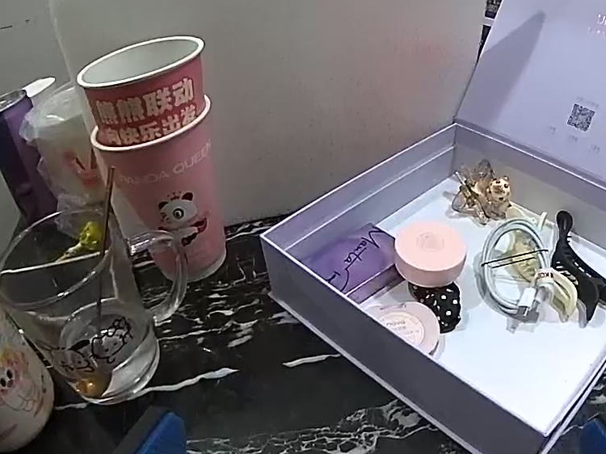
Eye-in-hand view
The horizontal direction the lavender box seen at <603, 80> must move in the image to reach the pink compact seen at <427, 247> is left.
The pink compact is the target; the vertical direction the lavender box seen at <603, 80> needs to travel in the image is down.
